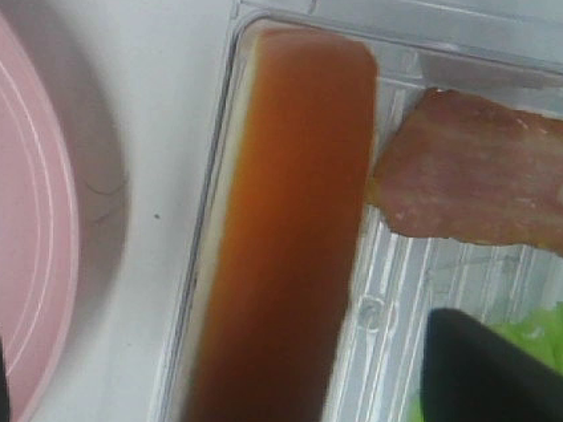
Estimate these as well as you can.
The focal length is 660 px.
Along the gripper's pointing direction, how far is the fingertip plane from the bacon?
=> 0.101 m.
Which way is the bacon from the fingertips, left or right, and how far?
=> Right 0.089 m.
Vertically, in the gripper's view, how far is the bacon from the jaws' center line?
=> Up 0.002 m.
